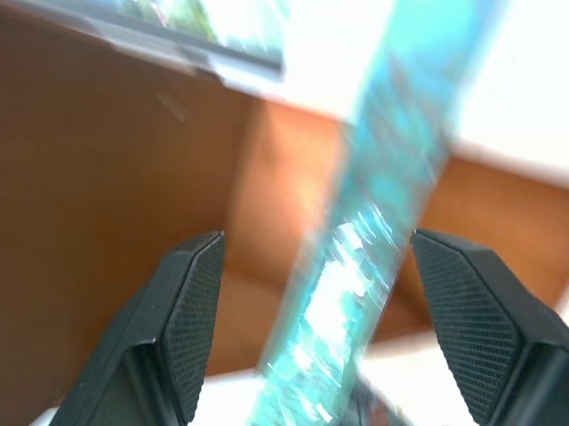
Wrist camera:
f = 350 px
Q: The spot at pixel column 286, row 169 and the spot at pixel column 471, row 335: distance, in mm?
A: 253 millimetres
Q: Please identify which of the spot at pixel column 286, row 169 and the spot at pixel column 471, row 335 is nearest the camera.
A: the spot at pixel column 471, row 335
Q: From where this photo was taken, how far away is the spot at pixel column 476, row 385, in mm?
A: 72 millimetres
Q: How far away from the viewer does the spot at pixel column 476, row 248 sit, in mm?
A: 81 millimetres
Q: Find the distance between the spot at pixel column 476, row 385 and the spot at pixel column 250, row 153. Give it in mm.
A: 271 millimetres
